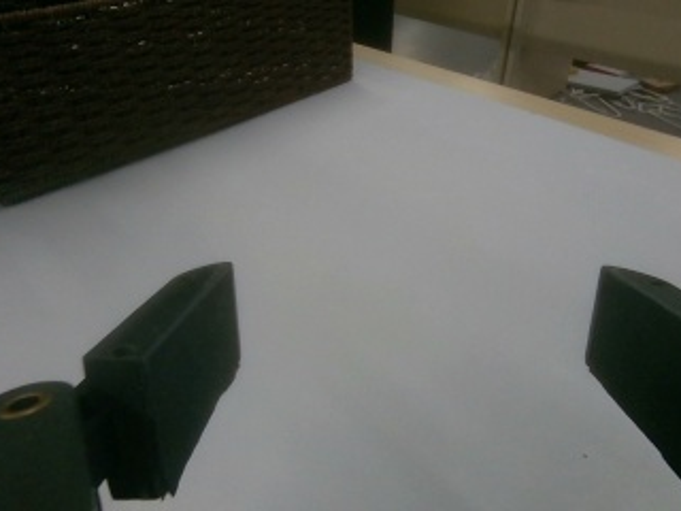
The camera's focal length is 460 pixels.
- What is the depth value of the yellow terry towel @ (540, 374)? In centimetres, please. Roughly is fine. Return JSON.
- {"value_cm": null}
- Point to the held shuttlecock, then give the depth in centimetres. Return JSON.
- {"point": null, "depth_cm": null}
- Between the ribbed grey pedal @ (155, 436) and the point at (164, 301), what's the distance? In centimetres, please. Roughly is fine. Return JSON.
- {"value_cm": null}
- Find the distance between the basket @ (135, 86) and the point at (345, 337). In centimetres, please. Roughly is fine. Return JSON.
- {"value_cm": 28}
- Quick one: depth of the point at (333, 488)? In centimetres, please. Roughly is fine. Return JSON.
- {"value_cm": 19}
- Is the point at (630, 84) at a shallower depth than the point at (209, 373)? Return JSON.
- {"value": false}
